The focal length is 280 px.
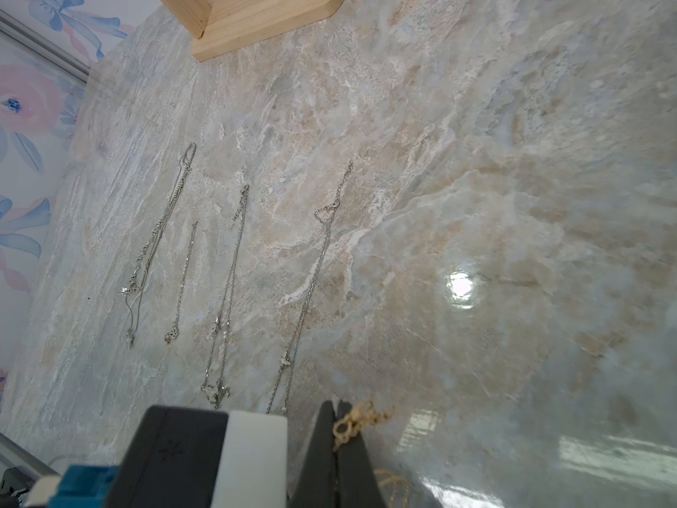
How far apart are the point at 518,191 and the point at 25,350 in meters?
0.75

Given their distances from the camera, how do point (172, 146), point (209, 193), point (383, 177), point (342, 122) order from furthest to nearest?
1. point (172, 146)
2. point (209, 193)
3. point (342, 122)
4. point (383, 177)

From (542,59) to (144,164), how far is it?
478 mm

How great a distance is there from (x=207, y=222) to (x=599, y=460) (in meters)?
0.34

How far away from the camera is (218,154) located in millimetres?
330

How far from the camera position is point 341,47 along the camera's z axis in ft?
0.88

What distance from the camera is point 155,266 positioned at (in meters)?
0.34

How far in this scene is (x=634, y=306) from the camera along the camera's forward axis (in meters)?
0.13

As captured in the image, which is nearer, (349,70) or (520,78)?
(520,78)

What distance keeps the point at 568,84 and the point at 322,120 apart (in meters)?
0.18

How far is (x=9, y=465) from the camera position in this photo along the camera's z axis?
1.352 ft

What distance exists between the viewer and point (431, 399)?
168 mm

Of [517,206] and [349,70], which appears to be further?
[349,70]

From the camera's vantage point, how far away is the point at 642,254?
136 millimetres

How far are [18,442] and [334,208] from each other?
0.60 m

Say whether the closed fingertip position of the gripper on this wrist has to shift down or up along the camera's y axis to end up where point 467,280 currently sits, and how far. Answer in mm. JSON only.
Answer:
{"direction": "up", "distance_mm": 36}

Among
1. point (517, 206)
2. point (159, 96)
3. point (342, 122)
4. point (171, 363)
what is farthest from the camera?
point (159, 96)

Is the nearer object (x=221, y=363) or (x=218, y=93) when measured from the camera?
(x=221, y=363)

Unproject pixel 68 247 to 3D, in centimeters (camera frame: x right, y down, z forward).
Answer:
(-46.5, -1.0, 49.3)

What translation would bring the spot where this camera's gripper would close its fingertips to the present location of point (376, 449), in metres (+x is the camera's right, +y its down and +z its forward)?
(0.023, 0.063, 0.082)

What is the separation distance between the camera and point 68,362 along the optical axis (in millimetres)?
403

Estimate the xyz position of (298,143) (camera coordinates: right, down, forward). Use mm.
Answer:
(-38, -98, 270)

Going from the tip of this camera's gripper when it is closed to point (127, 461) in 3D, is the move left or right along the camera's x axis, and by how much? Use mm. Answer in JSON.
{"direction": "left", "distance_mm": 56}

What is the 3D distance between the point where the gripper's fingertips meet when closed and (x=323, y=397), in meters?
0.12

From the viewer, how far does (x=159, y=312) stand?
1.054ft

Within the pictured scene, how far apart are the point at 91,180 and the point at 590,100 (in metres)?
0.68

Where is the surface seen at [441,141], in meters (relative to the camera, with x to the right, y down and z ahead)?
(0.072, -0.074, 0.199)
